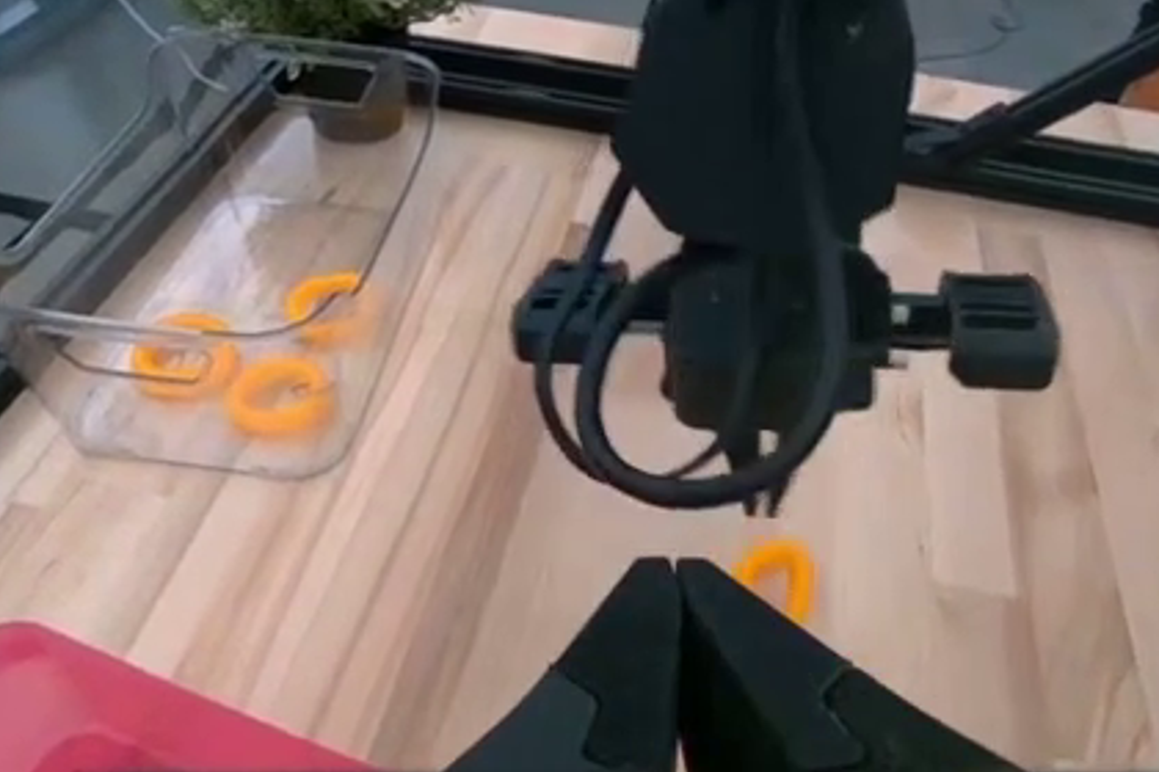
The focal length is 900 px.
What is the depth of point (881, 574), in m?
0.431
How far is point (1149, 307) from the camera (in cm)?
58.5
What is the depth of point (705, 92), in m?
0.192
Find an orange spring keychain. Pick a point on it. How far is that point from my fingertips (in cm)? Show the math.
Where the fingertips would meet: at (678, 605), depth ≈ 11.0 cm
Orange spring keychain: at (782, 552), depth ≈ 43.4 cm
Forward = object depth - fingertip depth = 43.4 - 11.0 = 32.4 cm
Right of the fingertips ≈ 8.1 cm
Down from the fingertips ≈ 3.1 cm
Total distance = sqrt(forward^2 + right^2 + down^2) = sqrt(32.4^2 + 8.1^2 + 3.1^2) = 33.5 cm
